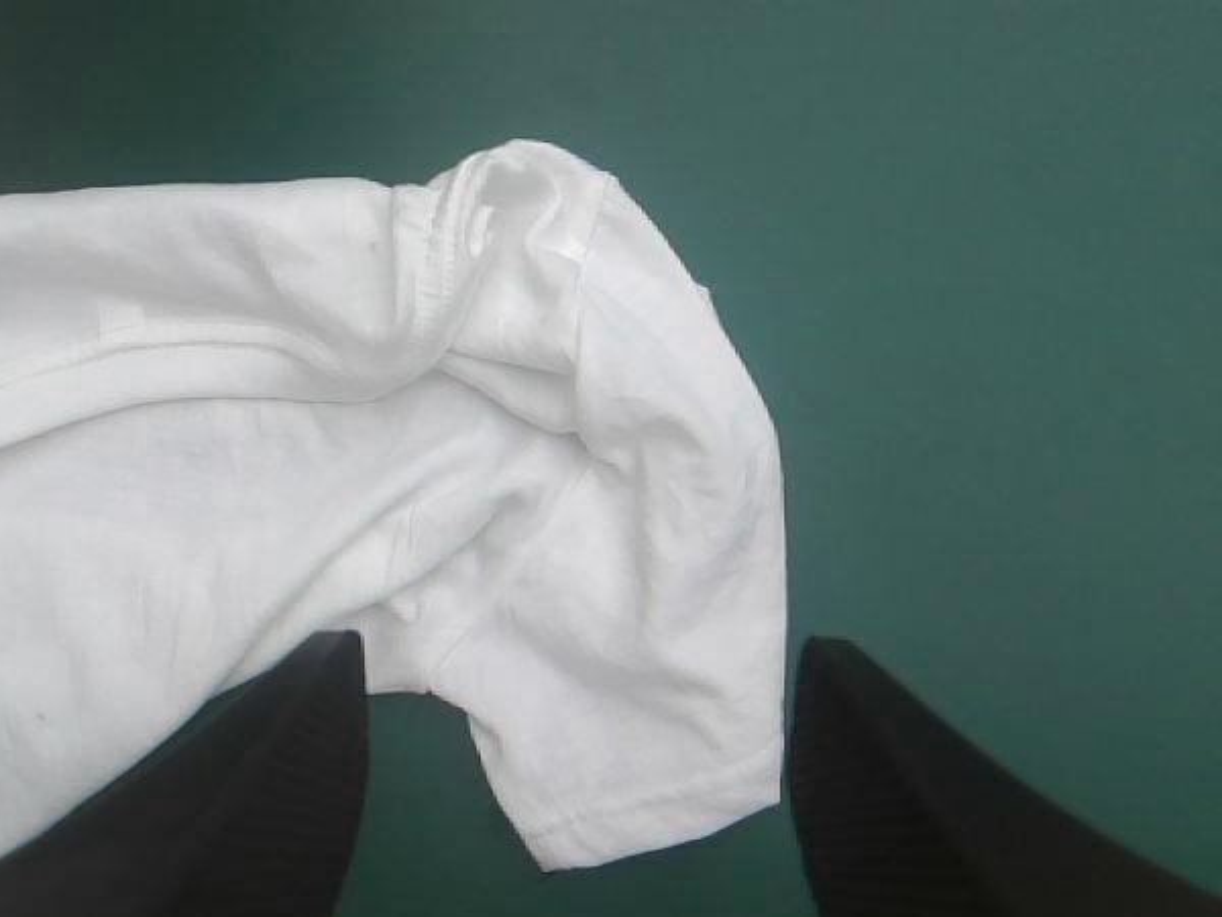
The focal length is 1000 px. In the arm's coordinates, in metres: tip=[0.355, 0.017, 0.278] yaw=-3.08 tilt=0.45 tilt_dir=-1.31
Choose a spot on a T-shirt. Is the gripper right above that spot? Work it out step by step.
T-shirt: at (451, 418)
Going straight down, the gripper lands at: (626, 591)
Error right in the image ≈ -0.056 m
Error up in the image ≈ 0.053 m
Image right, in the arm's axes = (cos(yaw), sin(yaw)) = (cos(-3.08), sin(-3.08)) = (-0.998, -0.062)
Image up, in the arm's axes = (-sin(yaw), cos(yaw)) = (0.062, -0.998)
Move = error right * image right + error up * image up = -0.056 * (-0.998, -0.062) + 0.053 * (0.062, -0.998) = (0.059, -0.049) m
Target = tip + move = (0.355, 0.017) + (0.059, -0.049) = (0.414, -0.032) m
Distance to move = sqrt(0.059^2 + (-0.049)^2) = 0.077 m
Lined up (within 0.02 m)? 0.077 >= 0.02, so no
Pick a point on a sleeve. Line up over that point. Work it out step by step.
Sleeve: at (614, 671)
Going straight down, the gripper lands at: (626, 591)
Error right in the image ≈ -0.004 m
Error up in the image ≈ -0.025 m
Image right, in the arm's axes = (cos(yaw), sin(yaw)) = (cos(-3.08), sin(-3.08)) = (-0.998, -0.062)
Image up, in the arm's axes = (-sin(yaw), cos(yaw)) = (0.062, -0.998)
Move = error right * image right + error up * image up = -0.004 * (-0.998, -0.062) + (-0.025) * (0.062, -0.998) = (0.002, 0.025) m
Target = tip + move = (0.355, 0.017) + (0.002, 0.025) = (0.357, 0.042) m
Distance to move = sqrt(0.002^2 + 0.025^2) = 0.025 m
Already lined up (within 0.02 m)? 0.025 >= 0.02, so no
